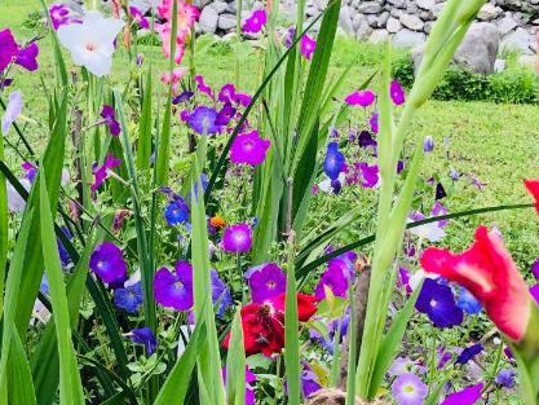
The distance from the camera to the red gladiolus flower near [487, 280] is 0.59 meters.
